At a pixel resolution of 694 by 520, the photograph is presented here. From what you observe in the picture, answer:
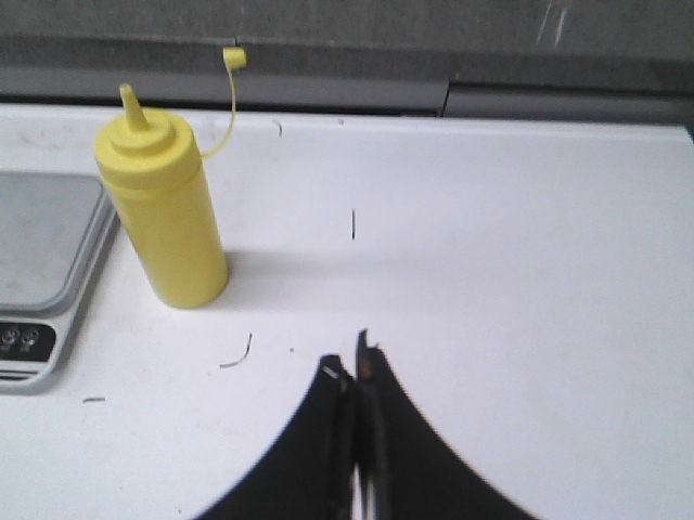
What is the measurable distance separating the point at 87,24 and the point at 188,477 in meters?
0.44

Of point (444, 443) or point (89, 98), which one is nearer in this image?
point (444, 443)

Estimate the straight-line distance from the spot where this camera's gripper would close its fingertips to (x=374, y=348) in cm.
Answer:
30.6

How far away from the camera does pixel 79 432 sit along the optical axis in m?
0.38

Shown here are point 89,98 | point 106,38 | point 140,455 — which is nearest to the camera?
point 140,455

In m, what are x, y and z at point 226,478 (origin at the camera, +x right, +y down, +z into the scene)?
(-0.080, 0.158, 0.367)

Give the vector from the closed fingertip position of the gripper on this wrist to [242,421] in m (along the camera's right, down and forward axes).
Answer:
(-0.077, 0.095, 0.275)

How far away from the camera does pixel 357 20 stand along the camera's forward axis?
1.846 feet

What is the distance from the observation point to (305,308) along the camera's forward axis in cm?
45.2

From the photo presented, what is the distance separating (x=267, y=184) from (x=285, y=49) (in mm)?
136

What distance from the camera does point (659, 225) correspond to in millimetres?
526

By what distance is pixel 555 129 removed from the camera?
0.61 meters

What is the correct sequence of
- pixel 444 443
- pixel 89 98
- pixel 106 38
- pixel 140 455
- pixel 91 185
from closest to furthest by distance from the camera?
pixel 444 443 < pixel 140 455 < pixel 91 185 < pixel 106 38 < pixel 89 98

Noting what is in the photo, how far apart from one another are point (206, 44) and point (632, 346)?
1.558 ft

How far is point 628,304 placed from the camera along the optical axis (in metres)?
0.47

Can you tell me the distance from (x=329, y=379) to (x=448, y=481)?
0.03 meters

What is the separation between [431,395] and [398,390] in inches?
13.07

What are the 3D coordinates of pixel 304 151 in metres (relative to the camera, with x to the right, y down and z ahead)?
(-0.042, -0.103, 0.571)

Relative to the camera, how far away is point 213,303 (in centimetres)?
45.1

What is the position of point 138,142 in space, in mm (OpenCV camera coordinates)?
(-121, -62, 317)

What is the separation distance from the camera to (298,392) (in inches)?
16.00

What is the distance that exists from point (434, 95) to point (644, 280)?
0.939ft

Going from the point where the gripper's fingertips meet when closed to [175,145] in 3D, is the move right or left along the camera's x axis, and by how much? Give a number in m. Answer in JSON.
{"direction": "left", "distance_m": 0.107}

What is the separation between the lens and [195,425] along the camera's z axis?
0.39 meters

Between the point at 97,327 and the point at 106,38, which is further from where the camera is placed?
the point at 106,38

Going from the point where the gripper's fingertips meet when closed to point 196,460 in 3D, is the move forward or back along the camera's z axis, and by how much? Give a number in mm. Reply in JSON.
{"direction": "forward", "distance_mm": 257}

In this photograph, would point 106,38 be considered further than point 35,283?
Yes
